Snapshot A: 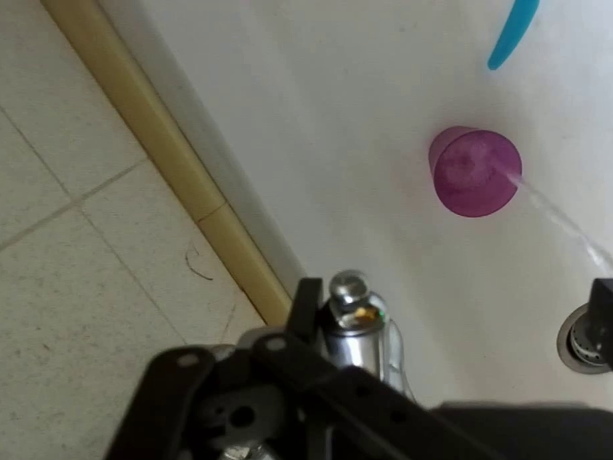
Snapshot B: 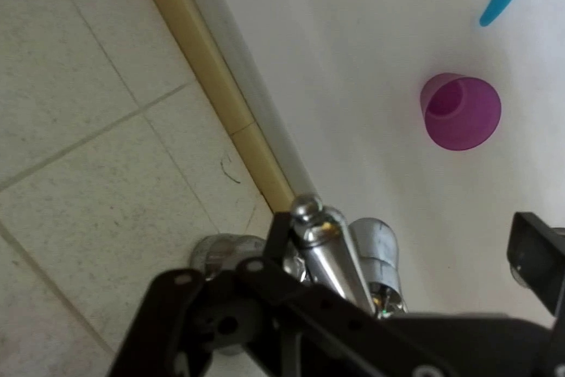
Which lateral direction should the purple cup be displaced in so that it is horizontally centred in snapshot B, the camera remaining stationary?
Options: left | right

left

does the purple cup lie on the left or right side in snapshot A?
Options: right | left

right

